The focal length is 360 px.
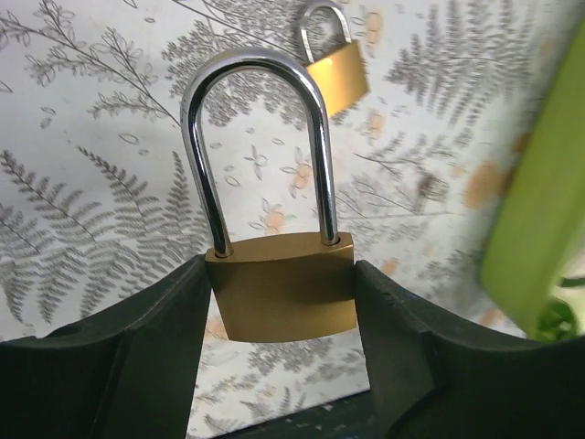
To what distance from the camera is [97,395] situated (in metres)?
0.061

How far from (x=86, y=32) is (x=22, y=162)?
2.46 inches

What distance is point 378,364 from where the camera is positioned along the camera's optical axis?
10.8 cm

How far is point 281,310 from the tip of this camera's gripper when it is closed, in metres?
0.018

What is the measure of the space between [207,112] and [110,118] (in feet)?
0.153

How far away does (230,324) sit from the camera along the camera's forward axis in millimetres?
150

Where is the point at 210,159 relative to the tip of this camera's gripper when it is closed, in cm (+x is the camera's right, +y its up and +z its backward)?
(-3.9, 5.3, -4.7)

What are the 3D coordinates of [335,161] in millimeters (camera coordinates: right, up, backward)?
(33, 41, -237)

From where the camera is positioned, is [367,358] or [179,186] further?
[179,186]

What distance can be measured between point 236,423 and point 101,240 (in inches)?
8.19

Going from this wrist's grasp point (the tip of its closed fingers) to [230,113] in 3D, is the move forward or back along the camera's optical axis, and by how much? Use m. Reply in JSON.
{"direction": "forward", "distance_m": 0.042}

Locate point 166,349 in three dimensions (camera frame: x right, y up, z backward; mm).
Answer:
(-31, -33, -94)

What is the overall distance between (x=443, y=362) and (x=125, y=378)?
0.201ft

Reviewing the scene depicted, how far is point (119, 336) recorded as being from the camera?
0.070 m

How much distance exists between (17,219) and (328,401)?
0.320 m

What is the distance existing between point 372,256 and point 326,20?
0.588ft

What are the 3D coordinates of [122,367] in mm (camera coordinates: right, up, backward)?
(-32, -28, -69)

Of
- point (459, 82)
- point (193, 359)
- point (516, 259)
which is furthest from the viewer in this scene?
point (516, 259)

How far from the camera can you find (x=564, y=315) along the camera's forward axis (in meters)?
0.302

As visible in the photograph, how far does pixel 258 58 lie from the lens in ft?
0.332

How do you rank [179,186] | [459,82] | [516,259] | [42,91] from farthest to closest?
1. [516,259]
2. [459,82]
3. [179,186]
4. [42,91]

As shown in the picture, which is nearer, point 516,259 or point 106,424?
point 106,424

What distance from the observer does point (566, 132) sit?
0.963 ft

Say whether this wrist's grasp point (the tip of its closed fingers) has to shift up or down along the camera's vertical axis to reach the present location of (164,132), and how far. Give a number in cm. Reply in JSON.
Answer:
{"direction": "up", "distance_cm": 6.3}

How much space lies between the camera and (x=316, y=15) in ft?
0.627

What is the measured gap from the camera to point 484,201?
0.344 m

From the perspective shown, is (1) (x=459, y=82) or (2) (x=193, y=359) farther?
(1) (x=459, y=82)
